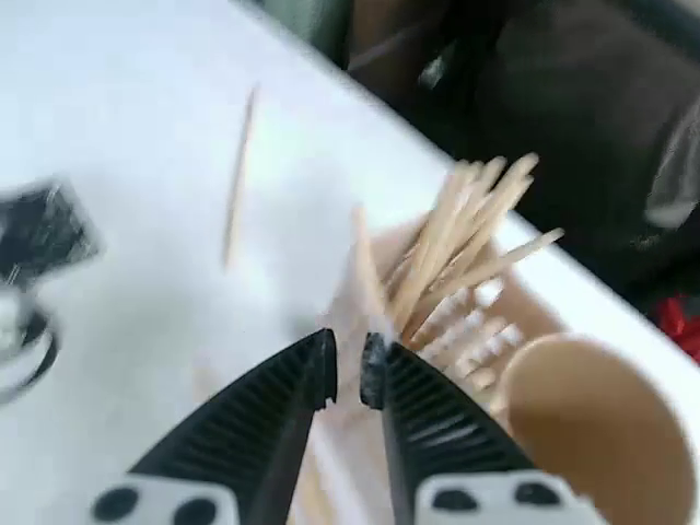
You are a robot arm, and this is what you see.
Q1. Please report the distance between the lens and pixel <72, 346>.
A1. About 30.7 centimetres.

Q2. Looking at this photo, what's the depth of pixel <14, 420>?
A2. 28.1 centimetres, roughly.

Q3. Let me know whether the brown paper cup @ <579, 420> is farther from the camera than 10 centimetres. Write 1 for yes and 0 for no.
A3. 1

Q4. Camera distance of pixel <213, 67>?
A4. Estimated at 45.8 centimetres.

